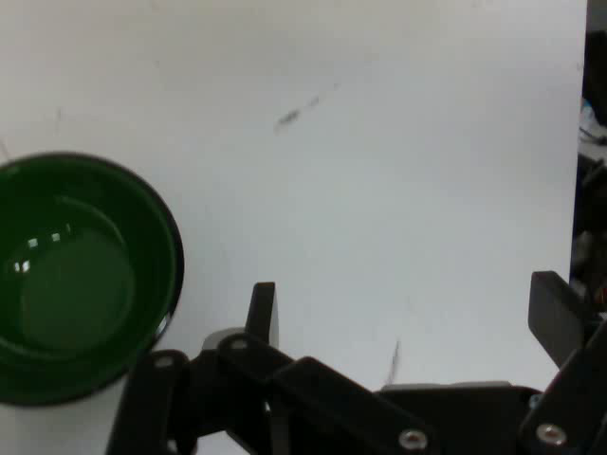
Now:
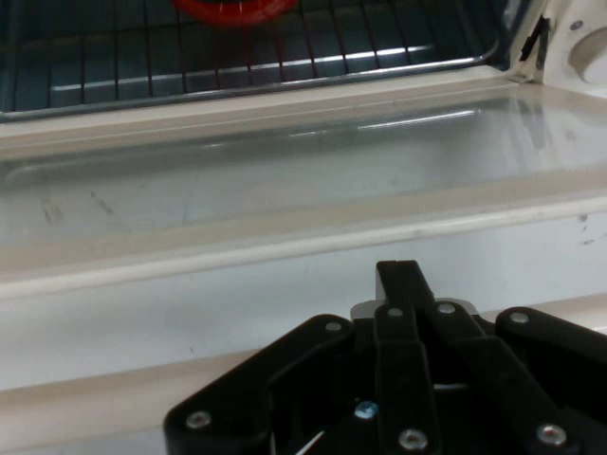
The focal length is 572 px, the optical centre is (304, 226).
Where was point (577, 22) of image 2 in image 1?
out of view
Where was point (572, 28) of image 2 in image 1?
out of view
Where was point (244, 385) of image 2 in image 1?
on the gripper
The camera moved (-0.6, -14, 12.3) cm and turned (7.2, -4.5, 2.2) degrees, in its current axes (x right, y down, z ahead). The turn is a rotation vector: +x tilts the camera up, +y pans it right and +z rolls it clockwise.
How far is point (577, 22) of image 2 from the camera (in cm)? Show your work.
Same point in image 1: out of view, so can't triangulate
Depth by eye ≈ 39.8 cm
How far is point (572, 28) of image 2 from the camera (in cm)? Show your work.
Same point in image 1: out of view, so can't triangulate
Depth by eye ≈ 40.4 cm
